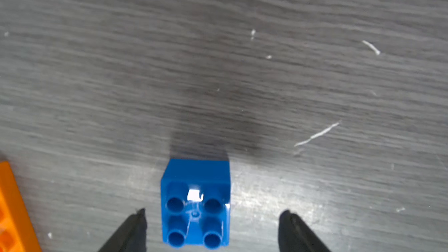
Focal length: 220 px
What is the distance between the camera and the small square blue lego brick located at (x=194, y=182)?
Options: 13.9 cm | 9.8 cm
9.8 cm
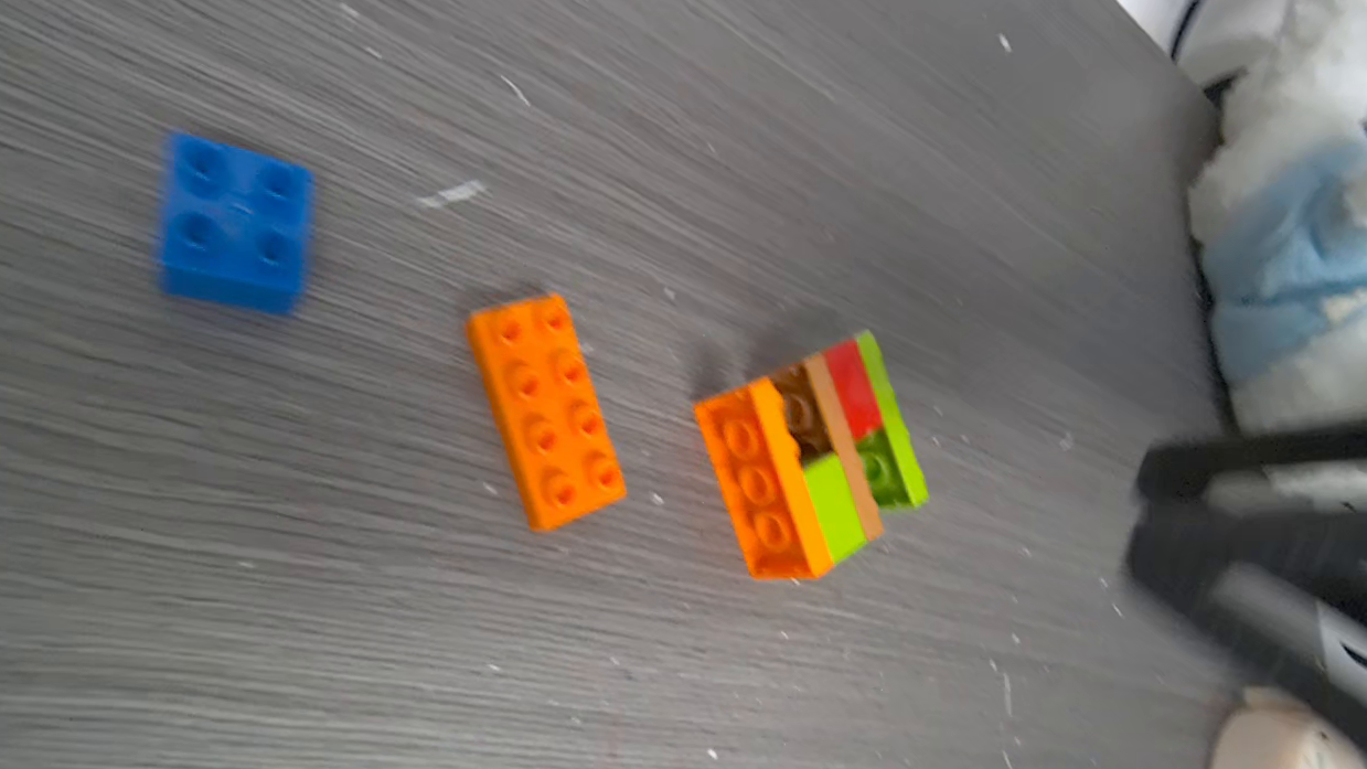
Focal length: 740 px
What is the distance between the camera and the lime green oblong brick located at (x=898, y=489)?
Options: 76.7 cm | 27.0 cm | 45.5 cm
27.0 cm
